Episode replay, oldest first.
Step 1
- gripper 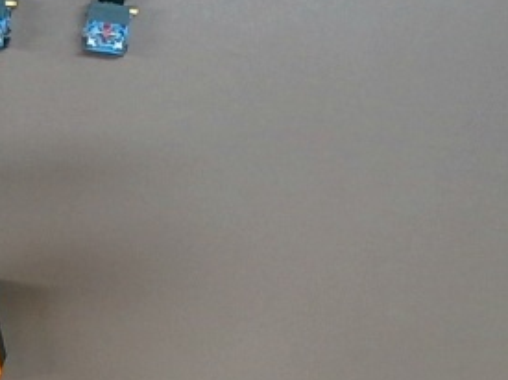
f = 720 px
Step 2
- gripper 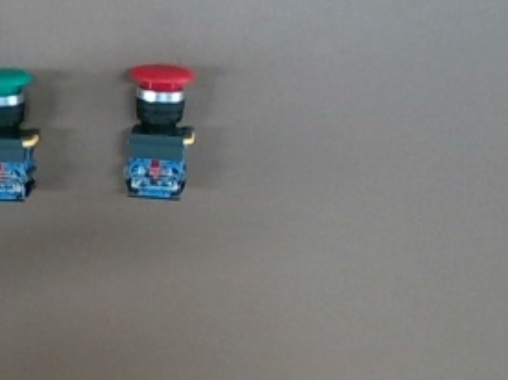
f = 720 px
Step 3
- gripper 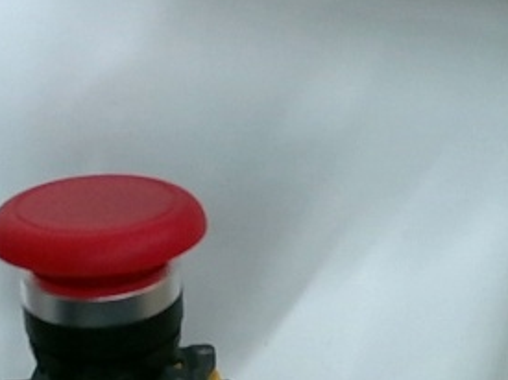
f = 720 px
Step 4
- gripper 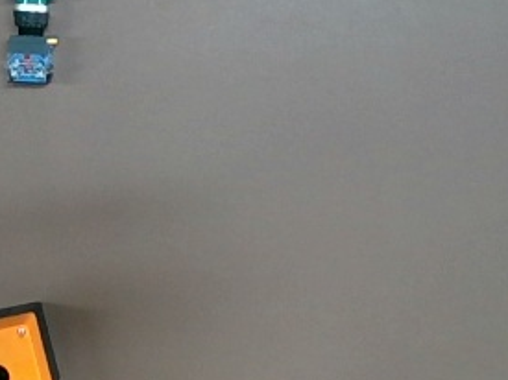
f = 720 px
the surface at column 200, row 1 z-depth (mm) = 607
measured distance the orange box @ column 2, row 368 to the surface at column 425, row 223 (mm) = 390
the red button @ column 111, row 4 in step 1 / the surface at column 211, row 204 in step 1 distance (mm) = 188
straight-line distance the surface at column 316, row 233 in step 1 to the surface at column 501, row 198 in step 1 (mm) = 164
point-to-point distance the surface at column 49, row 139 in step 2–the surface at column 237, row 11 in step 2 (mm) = 144
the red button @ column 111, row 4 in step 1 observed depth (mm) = 545
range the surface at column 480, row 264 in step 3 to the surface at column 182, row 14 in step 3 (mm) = 121
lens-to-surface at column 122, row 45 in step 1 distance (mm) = 551
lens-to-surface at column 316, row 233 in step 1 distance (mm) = 637
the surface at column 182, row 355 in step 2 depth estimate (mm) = 489
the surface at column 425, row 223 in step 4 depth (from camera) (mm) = 660
